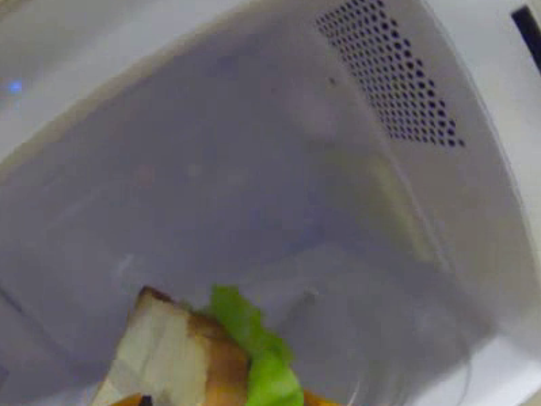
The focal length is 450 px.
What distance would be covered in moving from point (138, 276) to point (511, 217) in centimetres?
30.0

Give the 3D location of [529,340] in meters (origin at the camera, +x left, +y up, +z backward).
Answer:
(-0.113, -0.062, -0.153)

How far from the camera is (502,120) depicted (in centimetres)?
10.6

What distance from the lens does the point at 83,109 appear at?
3.19 inches

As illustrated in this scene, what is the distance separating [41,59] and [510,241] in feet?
0.485

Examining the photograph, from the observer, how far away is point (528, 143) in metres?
0.109

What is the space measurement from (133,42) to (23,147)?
0.110 feet

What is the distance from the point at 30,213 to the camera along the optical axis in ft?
1.024

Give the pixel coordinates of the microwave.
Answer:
[277, 178]

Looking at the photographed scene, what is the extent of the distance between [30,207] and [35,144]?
10.67 inches

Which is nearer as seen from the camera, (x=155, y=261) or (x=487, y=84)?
(x=487, y=84)

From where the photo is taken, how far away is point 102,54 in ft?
0.254

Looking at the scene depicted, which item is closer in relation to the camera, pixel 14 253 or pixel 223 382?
pixel 223 382

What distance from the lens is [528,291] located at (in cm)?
13.8

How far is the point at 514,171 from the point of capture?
0.366ft

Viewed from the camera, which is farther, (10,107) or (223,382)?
(223,382)

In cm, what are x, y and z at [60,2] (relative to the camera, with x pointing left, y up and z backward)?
(4.0, 4.7, -7.2)

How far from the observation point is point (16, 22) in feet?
0.232
